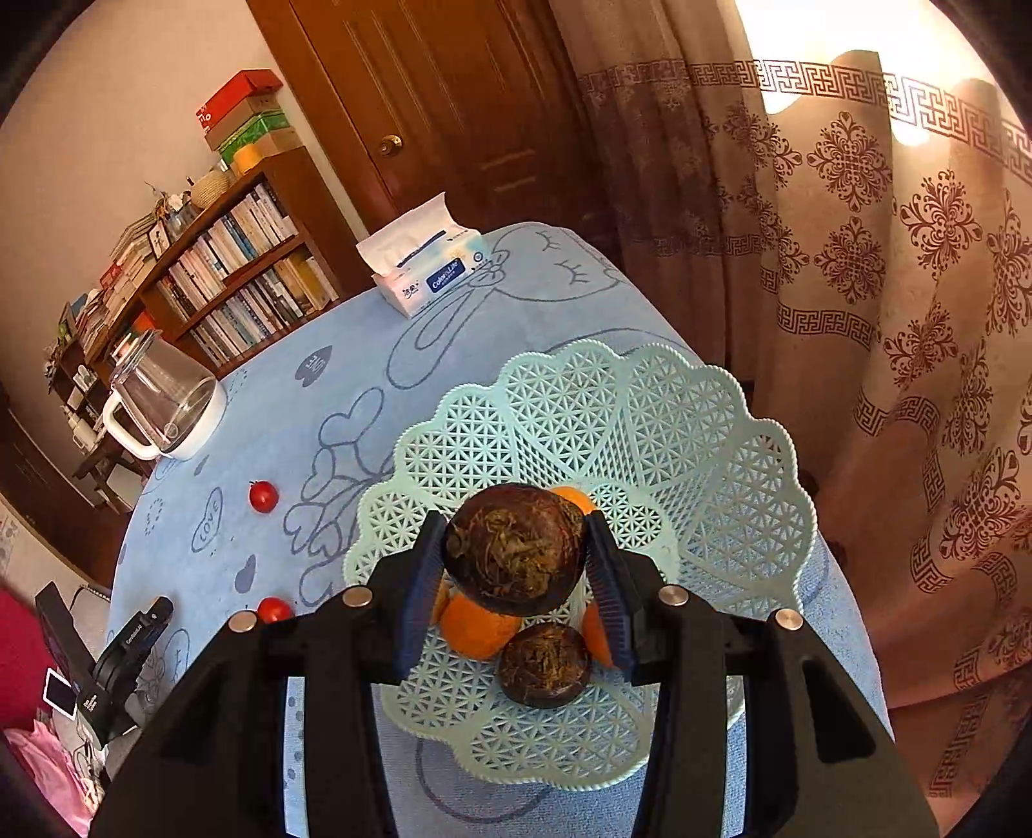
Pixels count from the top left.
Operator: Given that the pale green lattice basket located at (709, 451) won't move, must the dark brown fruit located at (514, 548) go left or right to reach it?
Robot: Right
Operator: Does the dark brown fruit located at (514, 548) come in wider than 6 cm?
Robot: No
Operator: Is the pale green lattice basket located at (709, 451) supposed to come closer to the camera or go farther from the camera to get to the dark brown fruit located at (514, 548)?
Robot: Closer
